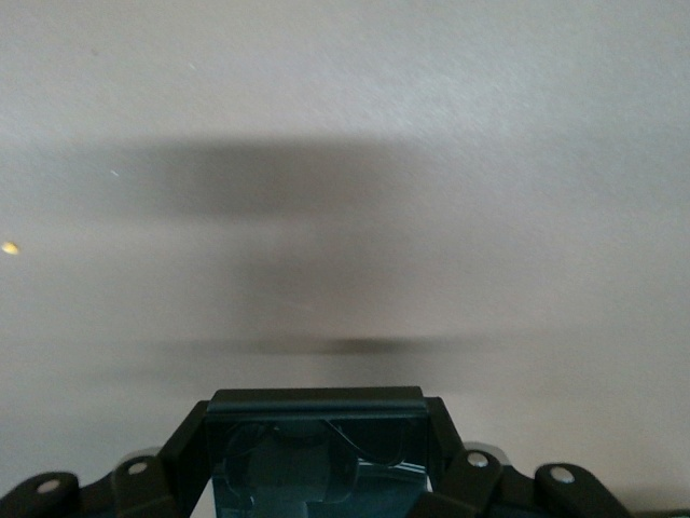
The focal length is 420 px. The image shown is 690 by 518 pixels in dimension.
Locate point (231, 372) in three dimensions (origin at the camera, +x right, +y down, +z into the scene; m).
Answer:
(-0.055, 0.053, 0.196)

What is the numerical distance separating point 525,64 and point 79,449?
0.270 meters

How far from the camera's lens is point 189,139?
0.168 metres

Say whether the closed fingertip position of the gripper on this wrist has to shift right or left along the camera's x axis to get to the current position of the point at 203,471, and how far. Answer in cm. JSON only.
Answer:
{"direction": "left", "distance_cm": 3.6}

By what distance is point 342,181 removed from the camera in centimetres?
17.1

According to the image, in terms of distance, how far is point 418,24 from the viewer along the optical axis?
15.5 centimetres

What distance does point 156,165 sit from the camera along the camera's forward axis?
17.1 cm

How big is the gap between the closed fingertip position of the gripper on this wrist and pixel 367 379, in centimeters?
3.8

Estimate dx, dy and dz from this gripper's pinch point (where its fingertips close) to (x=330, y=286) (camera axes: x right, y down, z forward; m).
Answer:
(0.003, -0.048, 0.020)

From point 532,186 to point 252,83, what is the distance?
119mm

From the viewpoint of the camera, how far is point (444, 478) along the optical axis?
101mm

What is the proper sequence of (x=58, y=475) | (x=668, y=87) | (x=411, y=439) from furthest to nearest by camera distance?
(x=668, y=87) → (x=411, y=439) → (x=58, y=475)

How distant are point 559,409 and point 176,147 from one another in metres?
0.209

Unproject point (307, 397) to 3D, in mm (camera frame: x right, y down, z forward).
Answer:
(-13, 44, 134)

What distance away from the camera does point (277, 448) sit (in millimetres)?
128

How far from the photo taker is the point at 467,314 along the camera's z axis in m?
0.186

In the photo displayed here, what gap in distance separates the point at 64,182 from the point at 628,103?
230 millimetres

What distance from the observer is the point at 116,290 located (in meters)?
0.186

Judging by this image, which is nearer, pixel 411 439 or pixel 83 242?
pixel 411 439

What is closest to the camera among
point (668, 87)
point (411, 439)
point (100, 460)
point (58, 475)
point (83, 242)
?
point (58, 475)

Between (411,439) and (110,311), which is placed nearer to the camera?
(411,439)

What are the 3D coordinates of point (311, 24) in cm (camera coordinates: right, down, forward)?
(-1.4, -8.9, 15.6)

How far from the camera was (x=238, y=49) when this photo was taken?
0.158 m

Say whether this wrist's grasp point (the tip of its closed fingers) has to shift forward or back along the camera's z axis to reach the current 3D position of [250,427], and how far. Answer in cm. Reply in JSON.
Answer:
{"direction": "back", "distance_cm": 3.6}

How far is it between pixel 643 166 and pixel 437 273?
93 millimetres

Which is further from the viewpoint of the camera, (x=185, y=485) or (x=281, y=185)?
(x=281, y=185)
